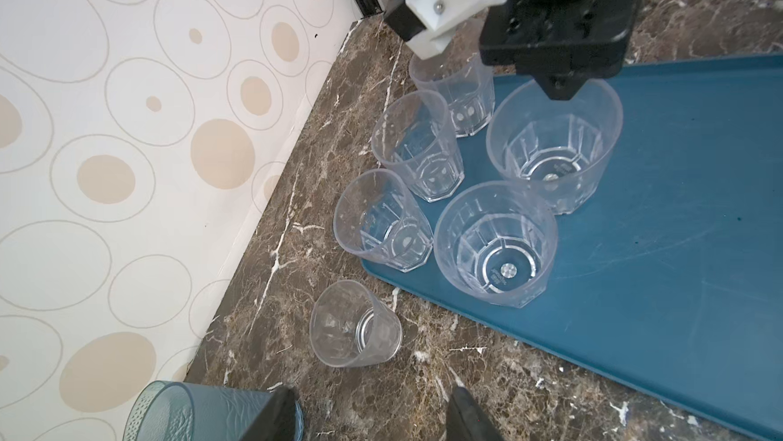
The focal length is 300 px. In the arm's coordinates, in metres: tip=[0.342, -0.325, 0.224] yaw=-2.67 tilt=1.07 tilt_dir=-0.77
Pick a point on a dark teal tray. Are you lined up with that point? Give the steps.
Dark teal tray: at (669, 305)
Spot straight below the gripper: (500, 404)
Gap right in the image ≈ 0.132 m
Gap up in the image ≈ 0.058 m
Image right, in the arm's axes = (cos(yaw), sin(yaw)) = (cos(-2.67), sin(-2.67)) = (-0.891, -0.454)
Image up, in the arm's axes = (-sin(yaw), cos(yaw)) = (0.454, -0.891)
Move = gap right × image right + gap up × image up = 0.132 × (-0.891, -0.454) + 0.058 × (0.454, -0.891) = (-0.091, -0.112) m
New position = tip + move = (0.342, -0.325) + (-0.091, -0.112) = (0.251, -0.437) m
Distance to move = √((-0.091)² + (-0.112)²) = 0.144 m
Lined up (within 0.02 m)? 0.144 ≥ 0.02, so no
